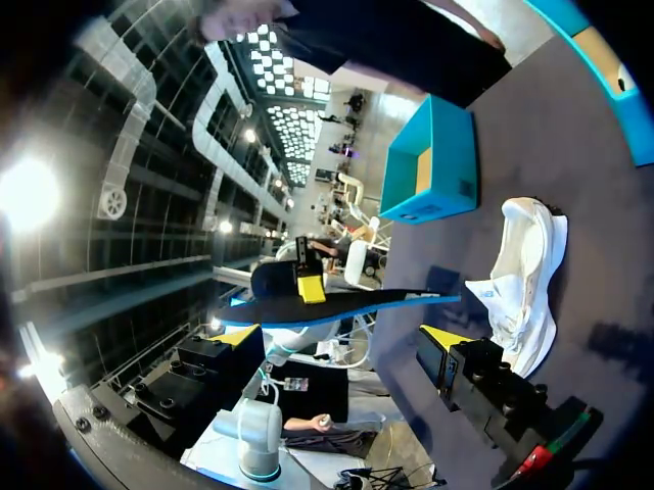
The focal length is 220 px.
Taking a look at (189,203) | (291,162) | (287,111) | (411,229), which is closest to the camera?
(411,229)

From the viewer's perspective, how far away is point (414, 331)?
0.632 metres

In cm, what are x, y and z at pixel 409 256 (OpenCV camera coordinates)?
(25.6, 2.2, 78.5)

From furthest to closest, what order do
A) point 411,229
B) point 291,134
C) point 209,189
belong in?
point 291,134, point 209,189, point 411,229

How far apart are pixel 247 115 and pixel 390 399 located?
819.4cm

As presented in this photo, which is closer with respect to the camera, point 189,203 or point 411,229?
point 411,229

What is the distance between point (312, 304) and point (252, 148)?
848.4cm

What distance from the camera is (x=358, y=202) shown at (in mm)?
3102

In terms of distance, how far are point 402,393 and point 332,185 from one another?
7447mm

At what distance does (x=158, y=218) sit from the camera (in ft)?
12.883

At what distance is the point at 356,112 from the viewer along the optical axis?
625.1 centimetres

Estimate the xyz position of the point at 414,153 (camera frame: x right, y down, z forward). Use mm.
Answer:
(295, -394, 773)

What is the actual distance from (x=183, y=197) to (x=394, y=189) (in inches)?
243.99

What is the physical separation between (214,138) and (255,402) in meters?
6.739

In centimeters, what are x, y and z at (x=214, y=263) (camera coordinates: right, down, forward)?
(-452.2, 45.7, 669.2)

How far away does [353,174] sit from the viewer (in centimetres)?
680.6

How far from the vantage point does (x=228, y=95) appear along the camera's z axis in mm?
4467

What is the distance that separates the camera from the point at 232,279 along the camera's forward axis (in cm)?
675.1

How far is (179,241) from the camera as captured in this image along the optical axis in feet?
16.446

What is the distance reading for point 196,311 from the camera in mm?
5923

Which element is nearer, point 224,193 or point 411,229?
point 411,229

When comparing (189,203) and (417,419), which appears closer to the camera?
(417,419)

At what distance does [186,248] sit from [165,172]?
8.532ft
